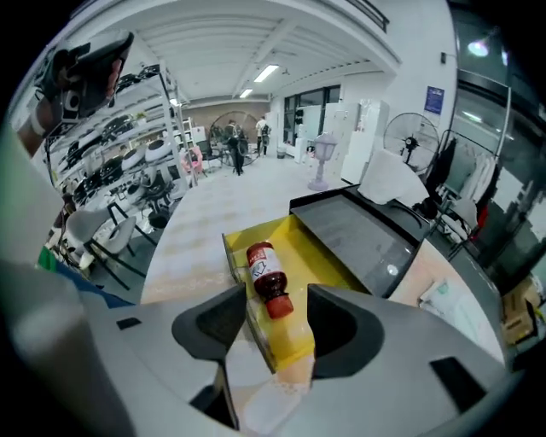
If you measured from the camera, would pixel (345,121) or pixel (270,107) be closer? Answer in a sentence. Answer: Comparing how far pixel (345,121) and pixel (270,107) are from the camera, the nearer is pixel (345,121).
Tell me the distance from the viewpoint to pixel (279,108). Answer in metres. Answer in a sentence. Answer: The distance from the camera to pixel (279,108) is 4.75 m.
From this vantage point, how far off is pixel (352,216)? Answer in metres. Answer in a sentence. Answer: The distance between the camera and pixel (352,216) comes out to 0.23 m.
Checking: how far is pixel (209,152) from my camera right now? Answer in metres. Answer in a sentence. Answer: The camera sees pixel (209,152) at a depth of 3.30 m.
Find the distance between pixel (186,209) and the camera. Answer in metres. Answer in a sentence. Answer: From where the picture was taken, pixel (186,209) is about 0.34 m away.
